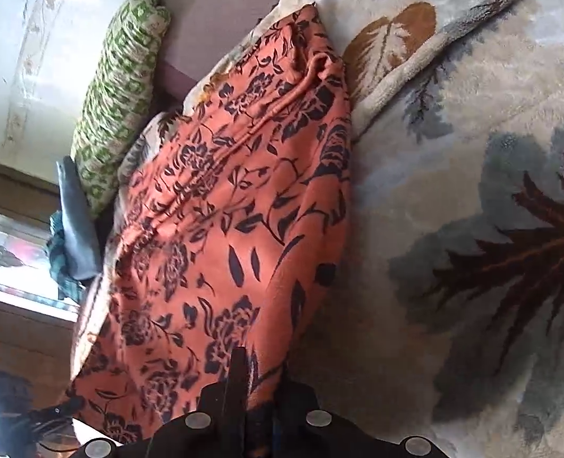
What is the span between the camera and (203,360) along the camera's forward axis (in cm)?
25.6

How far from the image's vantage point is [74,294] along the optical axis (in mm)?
747

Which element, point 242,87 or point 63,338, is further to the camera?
point 63,338

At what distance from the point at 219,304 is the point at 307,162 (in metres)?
0.136

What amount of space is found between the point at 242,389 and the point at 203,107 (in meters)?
0.443

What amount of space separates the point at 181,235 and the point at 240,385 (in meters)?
0.265

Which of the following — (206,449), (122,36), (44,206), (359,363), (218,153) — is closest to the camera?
(206,449)

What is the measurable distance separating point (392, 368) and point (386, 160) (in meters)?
0.128

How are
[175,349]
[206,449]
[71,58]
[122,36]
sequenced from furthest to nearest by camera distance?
[71,58], [122,36], [175,349], [206,449]

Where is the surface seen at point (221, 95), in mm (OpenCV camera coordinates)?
(-80, -191, 427)

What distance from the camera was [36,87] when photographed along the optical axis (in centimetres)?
87.5

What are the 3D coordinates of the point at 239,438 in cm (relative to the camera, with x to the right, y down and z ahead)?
(-1.0, 5.4, 7.1)

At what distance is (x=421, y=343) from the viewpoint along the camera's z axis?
5.51 inches

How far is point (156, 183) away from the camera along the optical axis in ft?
1.601

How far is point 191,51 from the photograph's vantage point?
60.9 cm

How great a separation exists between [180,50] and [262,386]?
712 millimetres

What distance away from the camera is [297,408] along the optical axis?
8.2 centimetres

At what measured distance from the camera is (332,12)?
0.342 m

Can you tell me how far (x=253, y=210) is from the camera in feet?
0.852

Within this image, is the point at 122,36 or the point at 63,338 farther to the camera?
the point at 63,338

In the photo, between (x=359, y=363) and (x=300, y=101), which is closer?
(x=359, y=363)

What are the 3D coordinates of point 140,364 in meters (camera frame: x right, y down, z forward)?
(-0.156, 0.148, 0.313)
